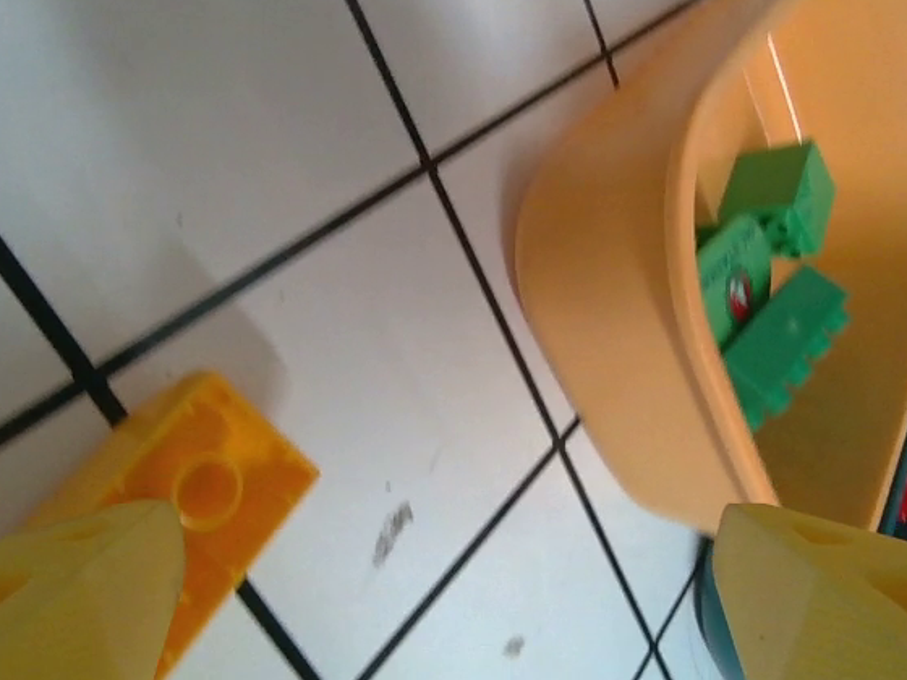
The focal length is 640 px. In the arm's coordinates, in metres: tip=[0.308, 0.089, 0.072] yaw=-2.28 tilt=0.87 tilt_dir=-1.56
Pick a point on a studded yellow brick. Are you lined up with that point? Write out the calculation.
Studded yellow brick: pixel (191, 489)
Where the gripper would land, going straight down: (308, 486)
Error right in the picture ≈ -0.022 m
Error up in the picture ≈ 0.002 m
Picture right, in the arm's axes = (cos(yaw), sin(yaw)) = (cos(-2.28), sin(-2.28)) = (-0.651, -0.759)
Picture up, in the arm's axes = (-sin(yaw), cos(yaw)) = (0.759, -0.651)
Move = error right * picture right + error up * picture up = -0.022 * (-0.651, -0.759) + 0.002 * (0.759, -0.651) = (0.016, 0.015) m
New position = tip + move = (0.308, 0.089) + (0.016, 0.015) = (0.324, 0.104) m
Length of the move = sqrt(0.016^2 + 0.015^2) = 0.022 m
Lined up (within 0.02 m)? 0.022 >= 0.02, so no
